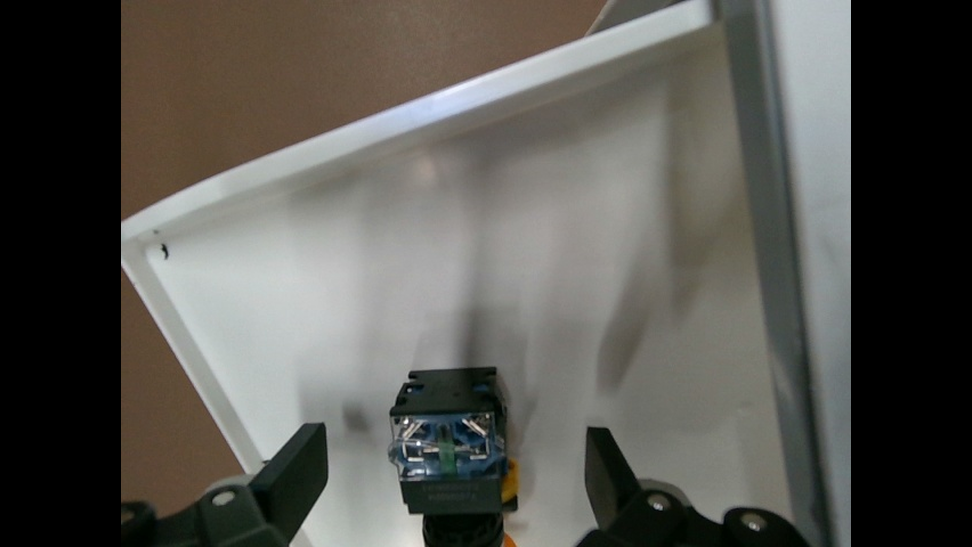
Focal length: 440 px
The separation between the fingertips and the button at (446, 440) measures 25 mm.
